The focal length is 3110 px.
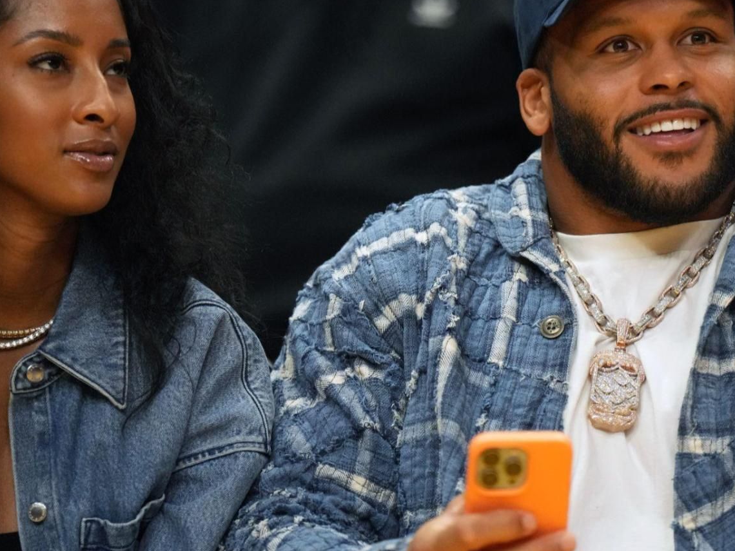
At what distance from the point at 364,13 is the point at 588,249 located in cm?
115

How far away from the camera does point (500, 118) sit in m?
6.27

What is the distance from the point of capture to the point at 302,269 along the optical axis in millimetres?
6175

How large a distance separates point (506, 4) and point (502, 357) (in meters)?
1.33

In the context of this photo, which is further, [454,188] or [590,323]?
[454,188]

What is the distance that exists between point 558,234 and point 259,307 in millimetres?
977

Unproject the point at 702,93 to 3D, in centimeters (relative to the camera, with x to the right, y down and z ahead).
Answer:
(54, -29, 502)

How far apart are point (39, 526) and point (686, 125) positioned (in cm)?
122

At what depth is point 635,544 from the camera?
4.79m

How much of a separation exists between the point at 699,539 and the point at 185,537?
2.70ft

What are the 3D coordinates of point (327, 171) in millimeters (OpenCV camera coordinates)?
(-79, -205, 6110)

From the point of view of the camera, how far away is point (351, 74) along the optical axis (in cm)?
622

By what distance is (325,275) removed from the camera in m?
5.34

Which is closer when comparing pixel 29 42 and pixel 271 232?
pixel 29 42

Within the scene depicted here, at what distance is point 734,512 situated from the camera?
190 inches

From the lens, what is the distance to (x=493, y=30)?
621 cm

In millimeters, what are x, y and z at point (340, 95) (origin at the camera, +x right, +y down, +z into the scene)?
(-53, -358, 6182)

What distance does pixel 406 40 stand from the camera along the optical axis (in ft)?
20.4

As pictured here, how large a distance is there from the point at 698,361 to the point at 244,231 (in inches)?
51.2

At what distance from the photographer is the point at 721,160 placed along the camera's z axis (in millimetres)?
5062
